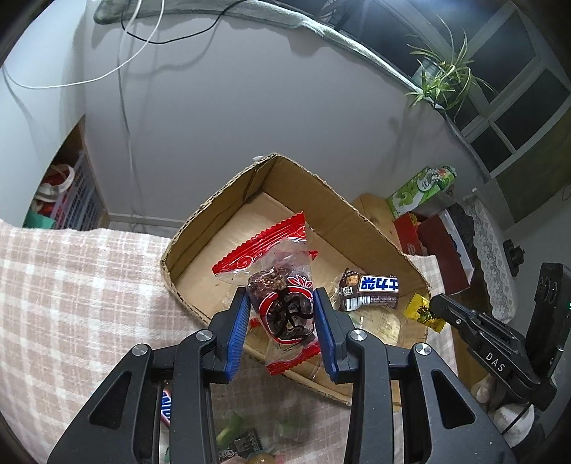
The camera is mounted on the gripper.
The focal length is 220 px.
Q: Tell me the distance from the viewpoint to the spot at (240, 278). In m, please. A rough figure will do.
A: 0.12 metres.
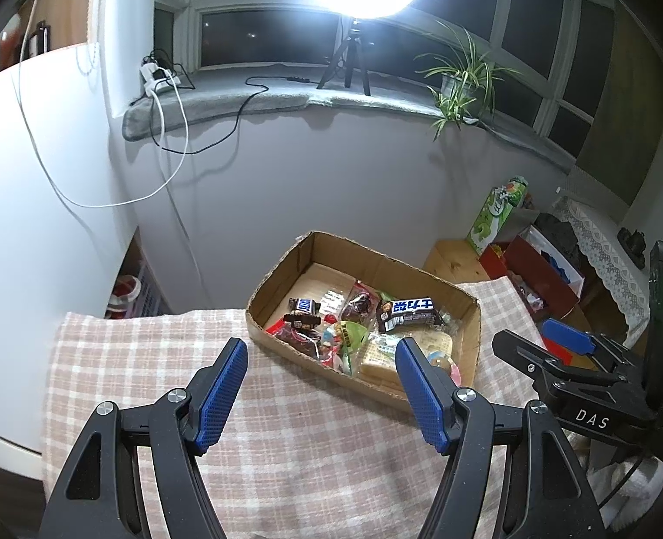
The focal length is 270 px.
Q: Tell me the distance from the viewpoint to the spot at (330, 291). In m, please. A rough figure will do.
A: 0.37 metres.
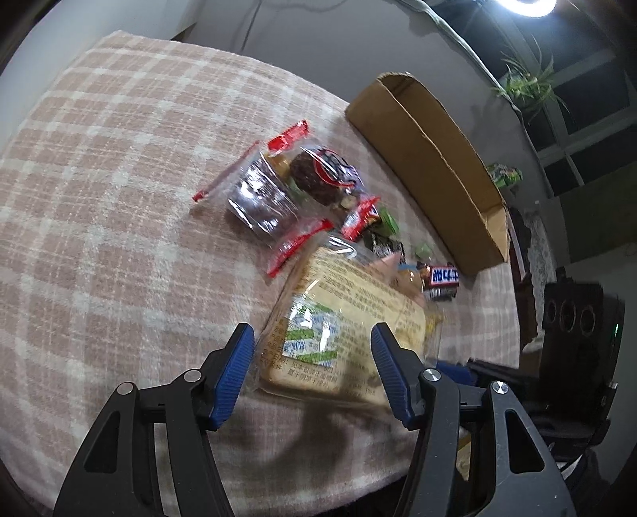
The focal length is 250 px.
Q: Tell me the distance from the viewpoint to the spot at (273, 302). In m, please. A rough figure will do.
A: 0.15 metres.
